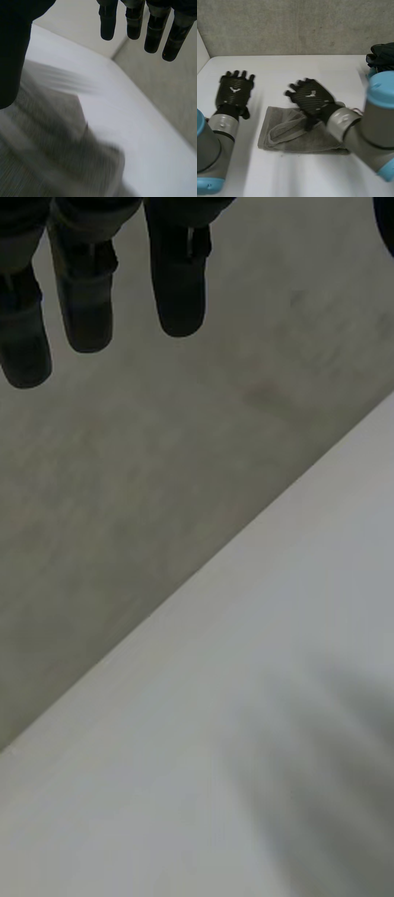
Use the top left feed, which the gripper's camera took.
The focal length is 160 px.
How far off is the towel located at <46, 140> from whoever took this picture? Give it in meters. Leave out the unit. 0.245
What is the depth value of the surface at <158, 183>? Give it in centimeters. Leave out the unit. 33.3
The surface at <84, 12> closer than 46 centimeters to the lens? No
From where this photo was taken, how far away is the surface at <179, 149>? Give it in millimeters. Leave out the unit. 566
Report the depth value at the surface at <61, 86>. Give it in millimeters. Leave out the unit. 379
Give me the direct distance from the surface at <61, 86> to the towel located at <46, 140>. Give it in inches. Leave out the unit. 6.4
